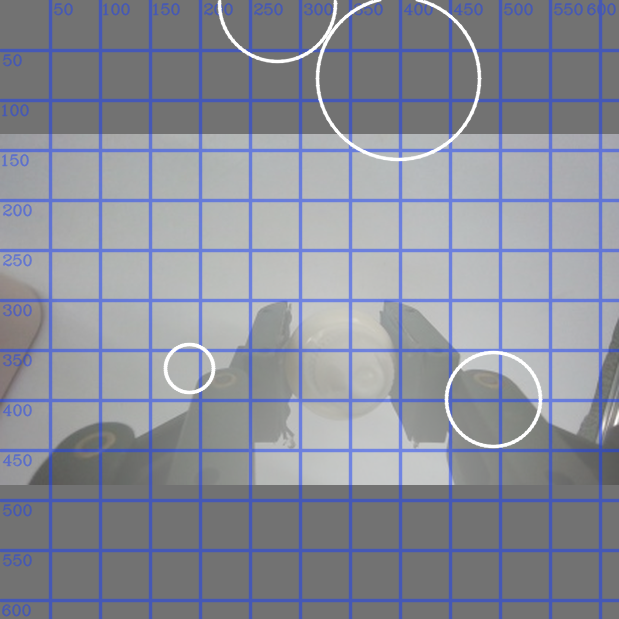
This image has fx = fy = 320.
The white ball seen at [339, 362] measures 2.8 cm across.
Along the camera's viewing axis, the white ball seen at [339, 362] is 7.9 cm out.
